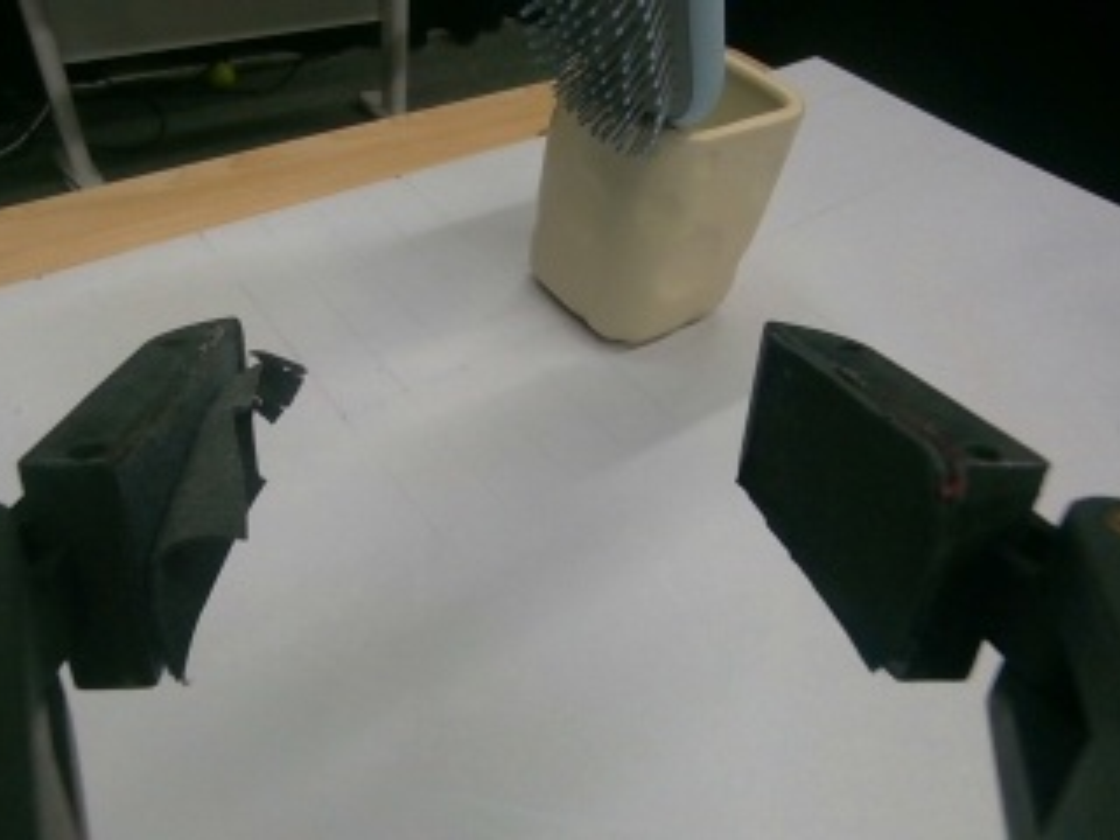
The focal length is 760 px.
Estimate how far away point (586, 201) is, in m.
0.320
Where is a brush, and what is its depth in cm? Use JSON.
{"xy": [628, 50], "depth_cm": 22.8}
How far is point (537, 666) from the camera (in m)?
0.246
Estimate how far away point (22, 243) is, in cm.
40.1
